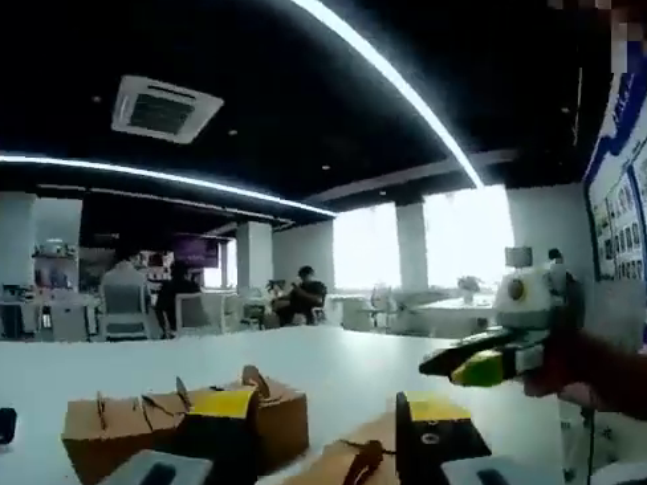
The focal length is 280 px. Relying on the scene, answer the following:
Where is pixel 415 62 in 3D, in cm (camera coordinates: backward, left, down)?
(-191.8, -76.9, -153.3)

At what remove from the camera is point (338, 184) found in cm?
484.4

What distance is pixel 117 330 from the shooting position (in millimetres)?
1986

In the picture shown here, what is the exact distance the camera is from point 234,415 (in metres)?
0.08

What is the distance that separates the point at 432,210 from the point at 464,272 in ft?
4.03

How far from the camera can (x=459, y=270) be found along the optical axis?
418.5 cm

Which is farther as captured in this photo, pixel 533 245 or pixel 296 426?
pixel 533 245

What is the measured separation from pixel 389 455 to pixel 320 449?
0.563 ft

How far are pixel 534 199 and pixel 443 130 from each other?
224.2 cm

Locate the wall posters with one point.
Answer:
[635,176]

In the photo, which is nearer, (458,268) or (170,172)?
(170,172)

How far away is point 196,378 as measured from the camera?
54.2cm

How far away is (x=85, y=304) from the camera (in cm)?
218.9

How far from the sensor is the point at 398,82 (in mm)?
1967

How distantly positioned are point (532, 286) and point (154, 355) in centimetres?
90.4

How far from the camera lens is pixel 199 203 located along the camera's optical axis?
477.7 cm

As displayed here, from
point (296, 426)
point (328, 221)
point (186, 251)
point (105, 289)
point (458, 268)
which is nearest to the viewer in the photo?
point (296, 426)

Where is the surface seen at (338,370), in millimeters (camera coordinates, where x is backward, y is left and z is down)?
(-650, -39, 320)
